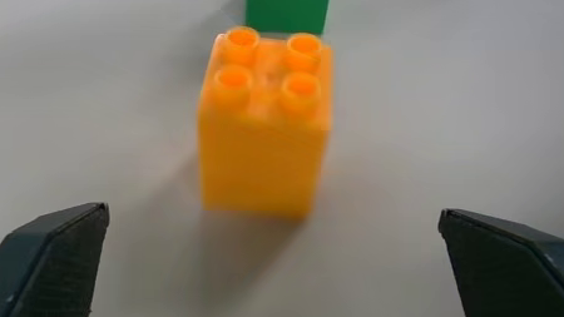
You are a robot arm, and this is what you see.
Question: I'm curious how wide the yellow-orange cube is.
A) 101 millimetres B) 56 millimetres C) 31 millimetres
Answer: C

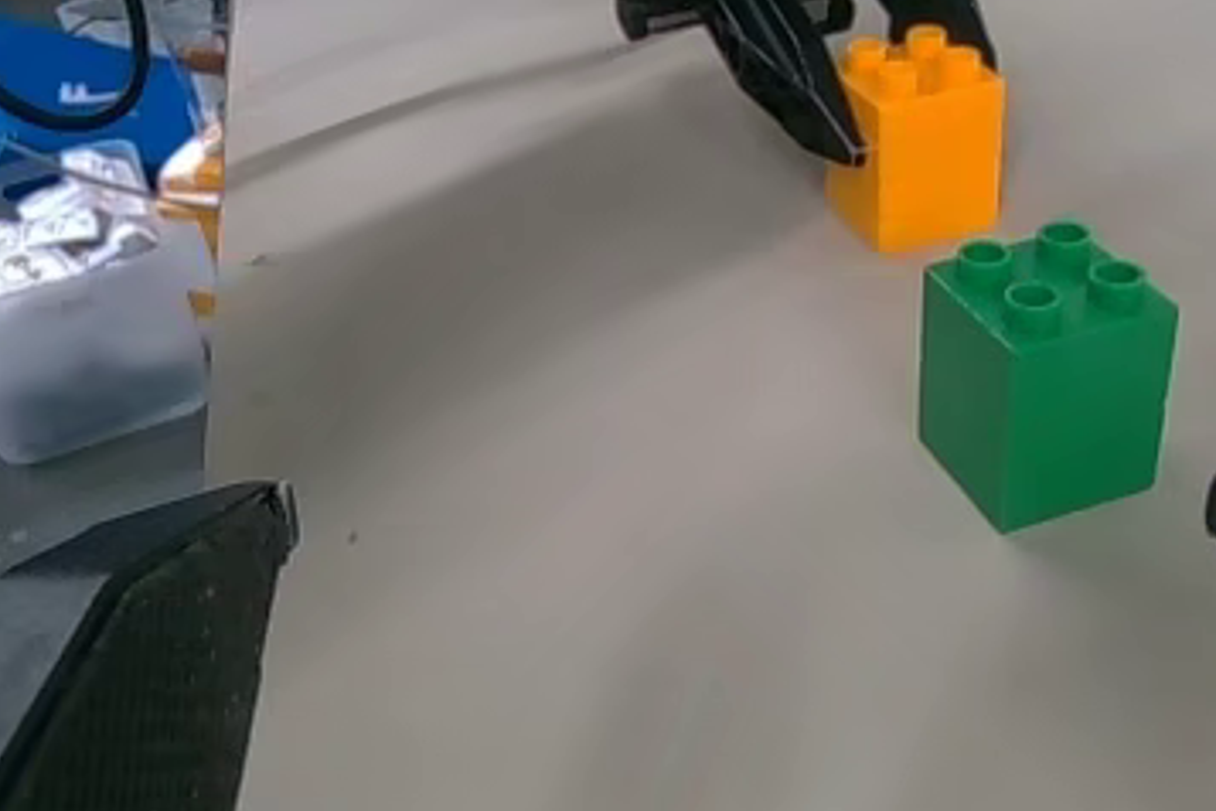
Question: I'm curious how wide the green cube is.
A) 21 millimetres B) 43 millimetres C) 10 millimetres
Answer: B

